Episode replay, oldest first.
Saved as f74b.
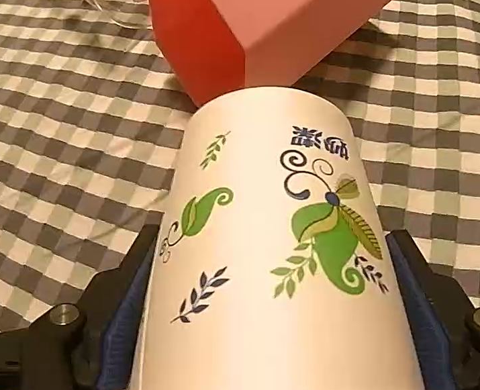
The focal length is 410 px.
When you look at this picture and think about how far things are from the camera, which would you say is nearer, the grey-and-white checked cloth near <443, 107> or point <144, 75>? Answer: the grey-and-white checked cloth near <443, 107>
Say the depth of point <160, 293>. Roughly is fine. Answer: 8 cm
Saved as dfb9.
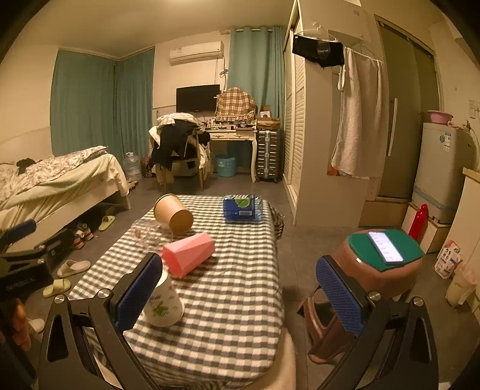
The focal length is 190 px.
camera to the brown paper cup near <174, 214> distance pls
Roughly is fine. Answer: 42 cm
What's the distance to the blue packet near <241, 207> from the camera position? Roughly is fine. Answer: 50 cm
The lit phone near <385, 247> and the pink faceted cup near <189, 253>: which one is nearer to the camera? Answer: the pink faceted cup
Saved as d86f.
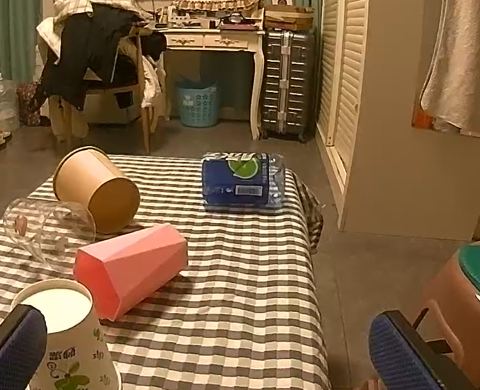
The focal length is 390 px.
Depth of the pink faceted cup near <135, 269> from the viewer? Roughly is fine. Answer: 31 cm
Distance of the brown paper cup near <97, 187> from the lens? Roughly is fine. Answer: 41 cm
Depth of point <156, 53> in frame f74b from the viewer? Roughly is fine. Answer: 19 cm
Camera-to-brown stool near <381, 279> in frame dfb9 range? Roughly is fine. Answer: 34 cm
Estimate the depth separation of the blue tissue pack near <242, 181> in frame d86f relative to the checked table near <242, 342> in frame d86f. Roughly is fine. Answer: 21 cm
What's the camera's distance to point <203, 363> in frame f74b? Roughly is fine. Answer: 7 cm
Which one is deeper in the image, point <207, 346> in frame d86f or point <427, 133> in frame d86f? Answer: point <427, 133> in frame d86f
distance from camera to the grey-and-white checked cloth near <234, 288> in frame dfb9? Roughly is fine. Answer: 30 cm
